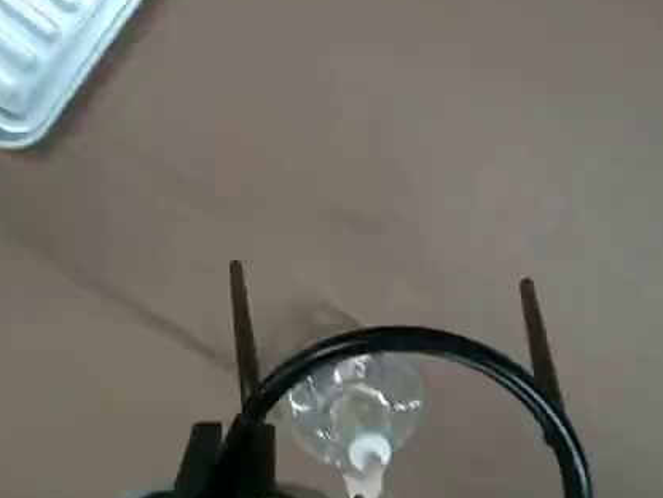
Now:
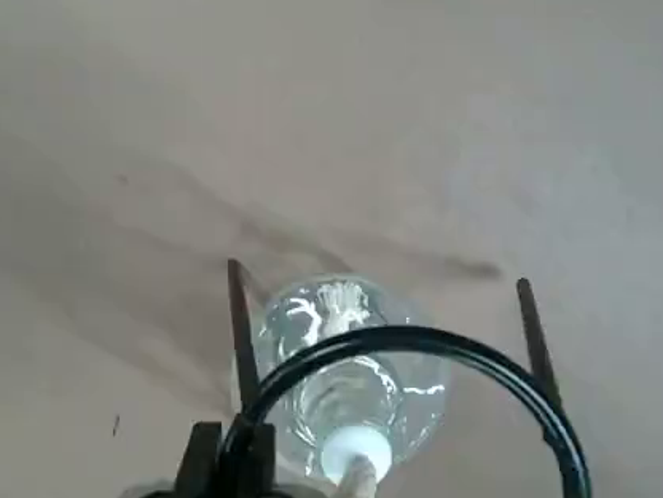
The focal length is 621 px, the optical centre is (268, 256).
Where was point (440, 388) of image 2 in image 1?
[426, 398]
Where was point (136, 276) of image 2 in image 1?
[216, 326]
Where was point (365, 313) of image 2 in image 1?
hidden
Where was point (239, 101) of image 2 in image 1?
[288, 207]
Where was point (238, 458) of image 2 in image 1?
on the gripper
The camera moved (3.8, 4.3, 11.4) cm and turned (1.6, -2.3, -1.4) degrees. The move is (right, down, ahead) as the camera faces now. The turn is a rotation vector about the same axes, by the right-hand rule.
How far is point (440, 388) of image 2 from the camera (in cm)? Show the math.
Same point in image 1: (426, 398)
Lens distortion: small
With the camera's turn undone = (426, 398) rotated by (-1.6, 2.3, 1.4) degrees = (450, 422)
Parallax in y = 422 - 388 = 34 px
Pixels from centre = 422 - 256 = 166 px
Depth = (focal length × move down - pixels from centre × move ahead) / parallax = (621 × 4.3 - 166 × 11.4) / 34 = (2670.3 - 1892.4) / 34 = 777.9 / 34 = 22.9 cm
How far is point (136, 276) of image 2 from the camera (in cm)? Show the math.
Same point in image 1: (216, 326)
Lens distortion: small
With the camera's turn undone = (216, 326) rotated by (-1.6, 2.3, 1.4) degrees = (239, 342)
Parallax in x = 239 - 136 = 103 px
Pixels from centre = 239 - 268 = -29 px
Depth = (focal length × move right - pixels from centre × move ahead) / parallax = (621 × 3.8 - (-29) × 11.4) / 103 = (2359.8 - (-330.6)) / 103 = 2690.4 / 103 = 26.1 cm
